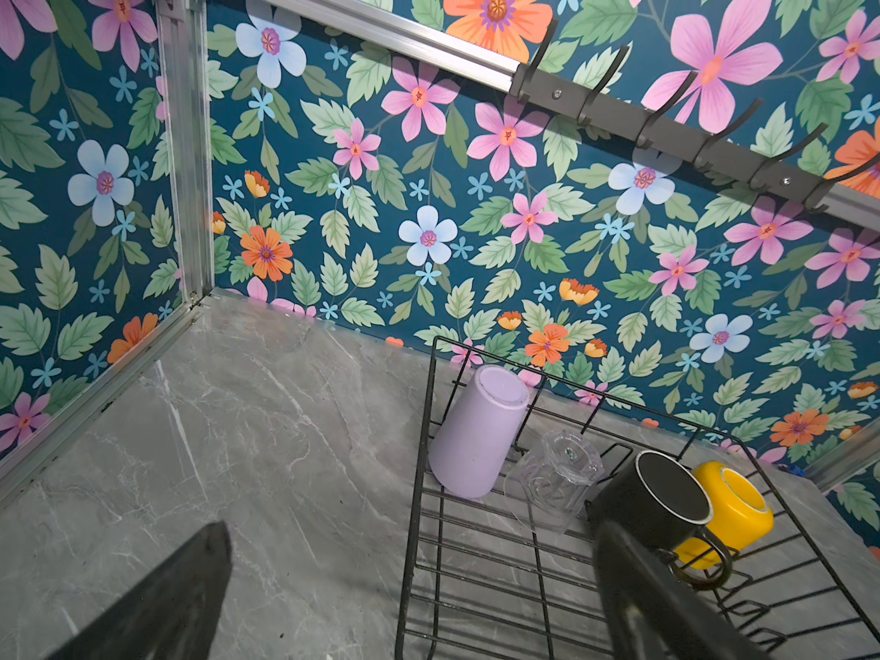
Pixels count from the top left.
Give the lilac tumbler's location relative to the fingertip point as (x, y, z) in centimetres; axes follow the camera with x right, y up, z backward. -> (7.2, -3.1, -27.8)
